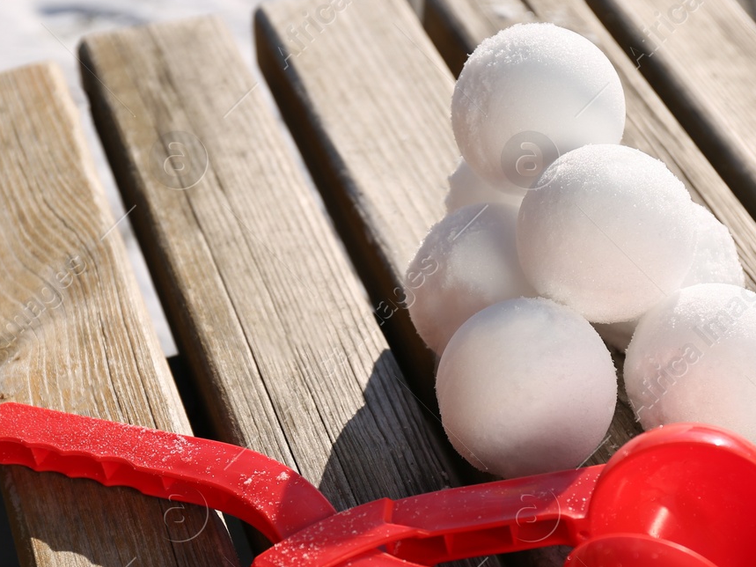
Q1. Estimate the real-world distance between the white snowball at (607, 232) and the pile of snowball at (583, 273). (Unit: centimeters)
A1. 2.1 cm

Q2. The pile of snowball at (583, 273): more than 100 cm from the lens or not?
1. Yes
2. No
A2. 2

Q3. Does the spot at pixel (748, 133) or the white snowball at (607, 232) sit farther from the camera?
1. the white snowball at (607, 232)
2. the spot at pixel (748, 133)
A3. 2

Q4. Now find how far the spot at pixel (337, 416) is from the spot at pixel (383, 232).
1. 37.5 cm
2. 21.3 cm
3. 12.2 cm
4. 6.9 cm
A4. 3

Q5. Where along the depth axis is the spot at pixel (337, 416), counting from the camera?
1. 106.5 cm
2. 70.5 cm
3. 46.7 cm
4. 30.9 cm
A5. 2

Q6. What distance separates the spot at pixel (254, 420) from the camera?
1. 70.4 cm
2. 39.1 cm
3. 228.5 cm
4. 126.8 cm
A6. 1

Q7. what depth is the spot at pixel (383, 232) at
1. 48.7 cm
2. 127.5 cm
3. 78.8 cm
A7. 3

